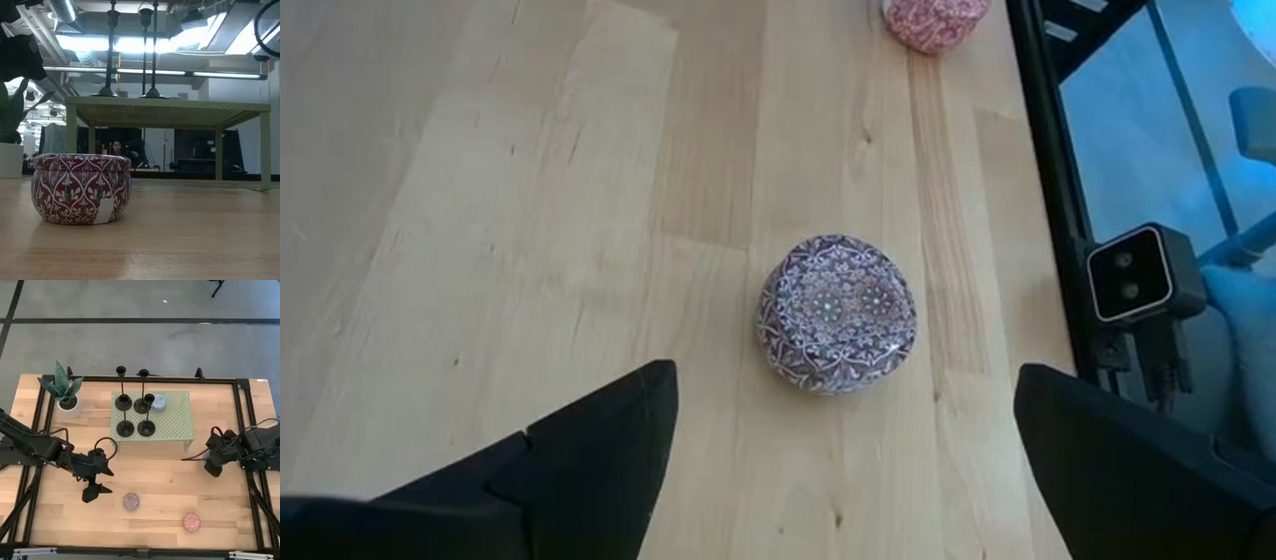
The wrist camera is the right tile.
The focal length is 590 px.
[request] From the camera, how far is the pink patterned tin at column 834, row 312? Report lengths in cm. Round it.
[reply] approximately 23 cm
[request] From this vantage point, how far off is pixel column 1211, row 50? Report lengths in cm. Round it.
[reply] approximately 245 cm
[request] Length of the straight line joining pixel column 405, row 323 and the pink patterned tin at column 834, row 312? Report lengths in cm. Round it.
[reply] approximately 16 cm
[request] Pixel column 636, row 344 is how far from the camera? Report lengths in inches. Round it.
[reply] approximately 9 in
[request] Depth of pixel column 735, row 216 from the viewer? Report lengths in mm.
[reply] approximately 281 mm
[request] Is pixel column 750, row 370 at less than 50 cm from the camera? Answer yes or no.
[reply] yes
